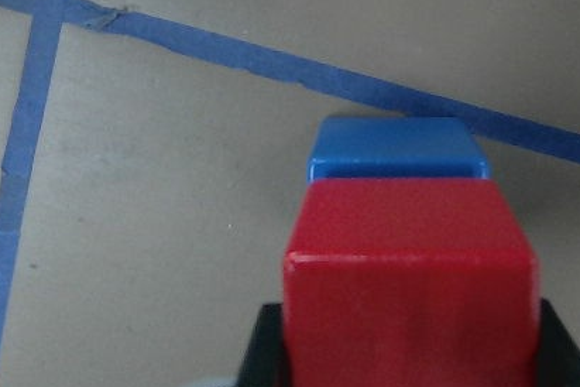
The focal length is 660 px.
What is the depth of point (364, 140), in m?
0.20
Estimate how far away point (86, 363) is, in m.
0.25
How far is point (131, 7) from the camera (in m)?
0.22
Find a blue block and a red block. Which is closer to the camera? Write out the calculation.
Blue block: pixel (395, 150), depth: about 18.7 cm
Red block: pixel (408, 314), depth: about 13.1 cm
Depths: 13.1 < 18.7
Closer: red block
